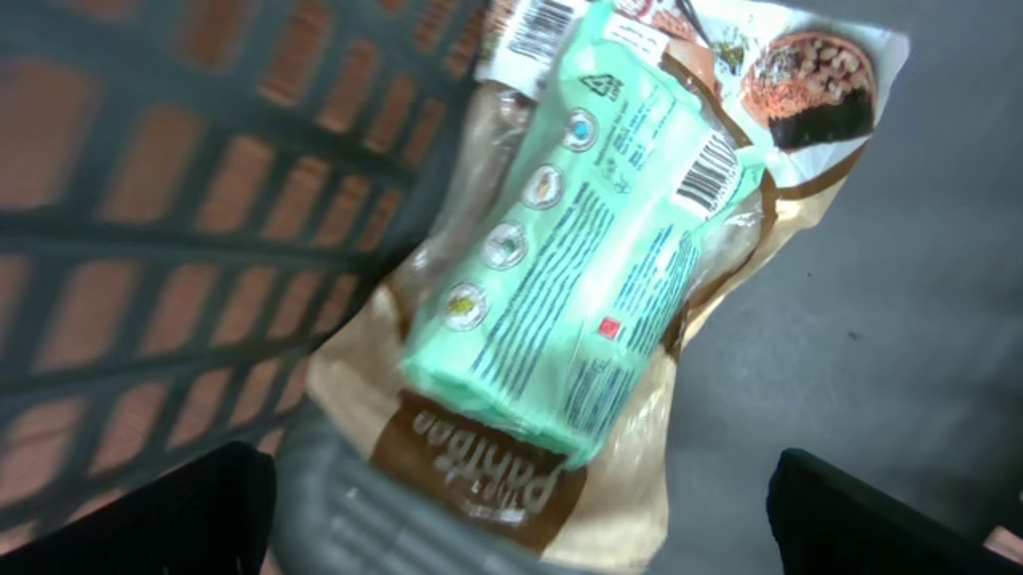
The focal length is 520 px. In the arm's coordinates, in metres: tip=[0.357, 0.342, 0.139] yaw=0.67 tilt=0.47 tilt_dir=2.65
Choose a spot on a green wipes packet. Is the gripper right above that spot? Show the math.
Green wipes packet: pixel (545, 313)
Spot straight below the gripper: (545, 406)
Error right in the picture ≈ 0.000 m
Error up in the picture ≈ 0.026 m
Picture right, in the arm's axes = (cos(yaw), sin(yaw)) = (cos(0.67), sin(0.67)) = (0.784, 0.621)
Picture up, in the arm's axes = (-sin(yaw), cos(yaw)) = (-0.621, 0.784)
Move = error right * picture right + error up * picture up = 0.000 * (0.784, 0.621) + 0.026 * (-0.621, 0.784) = (-0.016, 0.020) m
New position = tip + move = (0.357, 0.342) + (-0.016, 0.020) = (0.341, 0.362) m
Distance to move = sqrt((-0.016)^2 + 0.020^2) = 0.026 m
Lined up (within 0.02 m)? 0.026 >= 0.02, so no
